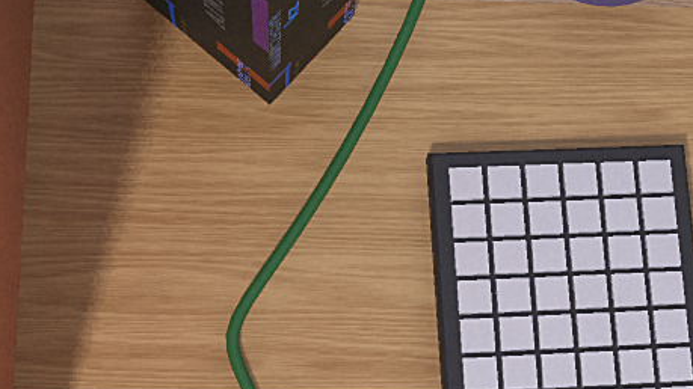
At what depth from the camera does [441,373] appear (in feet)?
2.414

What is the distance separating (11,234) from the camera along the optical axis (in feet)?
2.376

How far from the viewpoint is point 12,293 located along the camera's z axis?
0.729 metres

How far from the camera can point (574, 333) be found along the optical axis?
73.7 cm

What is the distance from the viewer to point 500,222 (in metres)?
0.748

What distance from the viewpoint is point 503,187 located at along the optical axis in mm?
753

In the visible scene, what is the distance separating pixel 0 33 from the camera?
696 mm
